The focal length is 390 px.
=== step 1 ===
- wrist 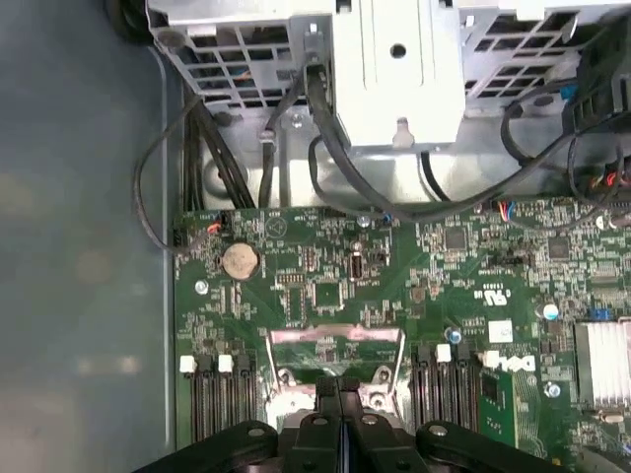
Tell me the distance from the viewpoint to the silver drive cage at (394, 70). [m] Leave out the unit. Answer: 0.146
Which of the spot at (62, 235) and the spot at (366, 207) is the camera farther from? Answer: spot at (366, 207)
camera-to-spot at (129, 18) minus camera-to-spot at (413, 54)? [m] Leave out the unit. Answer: 0.025
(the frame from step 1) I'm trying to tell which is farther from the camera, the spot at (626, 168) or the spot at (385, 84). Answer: spot at (626, 168)
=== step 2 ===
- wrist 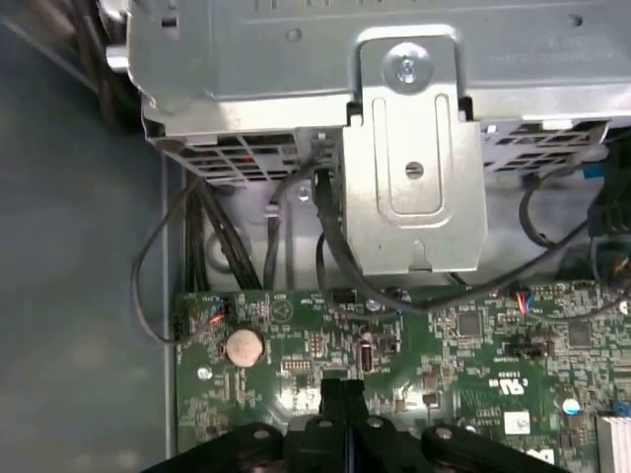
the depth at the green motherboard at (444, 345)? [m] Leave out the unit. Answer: 0.211
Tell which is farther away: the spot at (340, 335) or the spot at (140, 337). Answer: spot at (340, 335)
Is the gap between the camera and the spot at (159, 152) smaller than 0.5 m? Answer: Yes
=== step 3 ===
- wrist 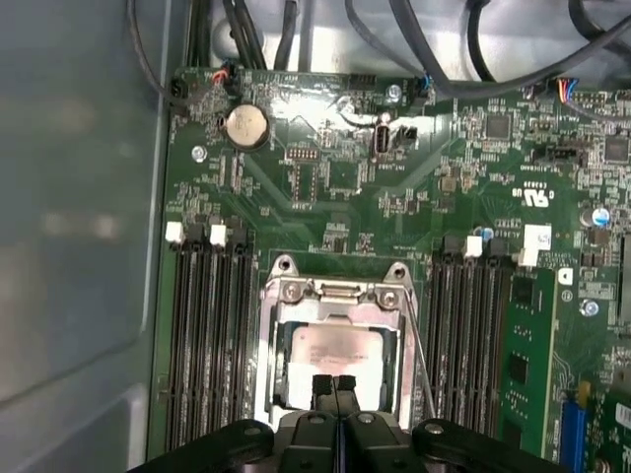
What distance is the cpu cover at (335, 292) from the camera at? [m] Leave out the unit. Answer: 0.185
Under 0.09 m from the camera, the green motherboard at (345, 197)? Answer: No
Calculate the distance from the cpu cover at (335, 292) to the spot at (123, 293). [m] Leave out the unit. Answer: 0.094
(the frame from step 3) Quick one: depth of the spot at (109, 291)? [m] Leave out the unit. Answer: 0.156
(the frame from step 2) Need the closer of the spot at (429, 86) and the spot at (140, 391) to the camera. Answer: spot at (429, 86)
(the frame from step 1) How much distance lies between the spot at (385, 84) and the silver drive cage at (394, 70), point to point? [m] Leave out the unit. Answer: 0.007
